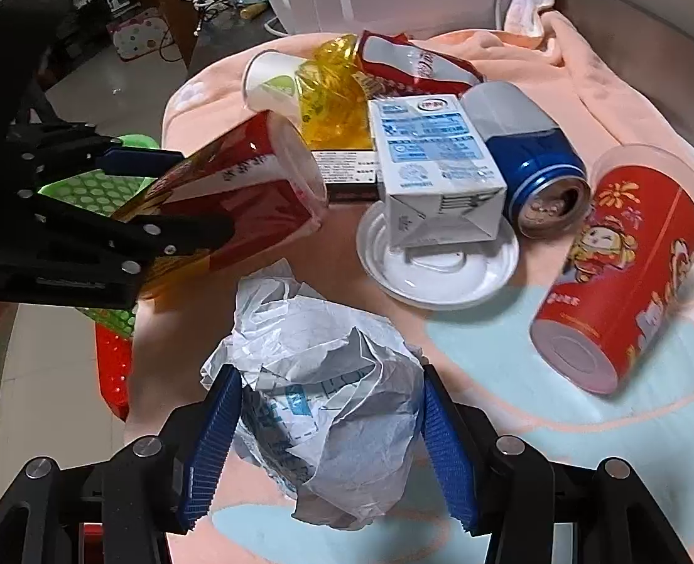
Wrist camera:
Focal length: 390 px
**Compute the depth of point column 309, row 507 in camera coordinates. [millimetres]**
100 millimetres

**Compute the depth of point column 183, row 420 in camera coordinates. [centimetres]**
8.3 centimetres

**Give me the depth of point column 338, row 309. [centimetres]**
13.2 centimetres

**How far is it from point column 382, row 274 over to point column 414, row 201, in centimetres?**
4.9 centimetres

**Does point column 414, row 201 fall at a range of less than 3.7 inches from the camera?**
no

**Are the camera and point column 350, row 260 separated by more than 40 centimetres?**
no

